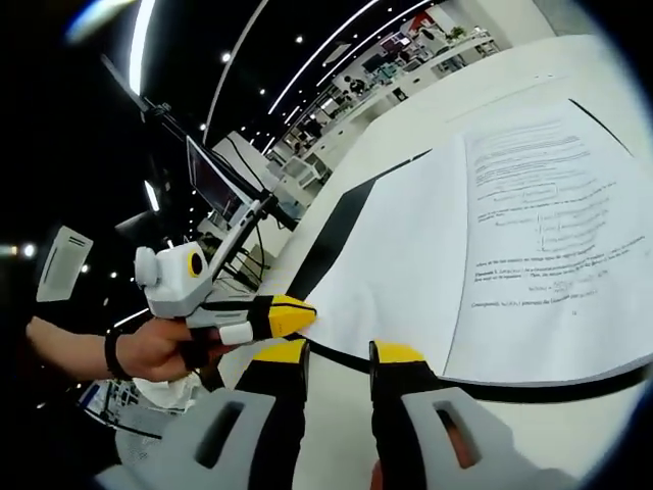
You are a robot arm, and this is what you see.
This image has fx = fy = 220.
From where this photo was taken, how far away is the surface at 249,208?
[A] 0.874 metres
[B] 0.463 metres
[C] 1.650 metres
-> B
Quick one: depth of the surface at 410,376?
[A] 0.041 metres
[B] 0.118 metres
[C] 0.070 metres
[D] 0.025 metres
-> C
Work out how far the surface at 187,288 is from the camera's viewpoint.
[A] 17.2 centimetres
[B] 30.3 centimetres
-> A
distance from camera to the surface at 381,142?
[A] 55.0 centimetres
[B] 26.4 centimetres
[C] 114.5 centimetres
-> A
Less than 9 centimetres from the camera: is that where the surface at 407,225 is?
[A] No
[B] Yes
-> A
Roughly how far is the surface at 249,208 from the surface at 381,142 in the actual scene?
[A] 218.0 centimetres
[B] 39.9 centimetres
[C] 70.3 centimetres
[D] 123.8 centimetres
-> B
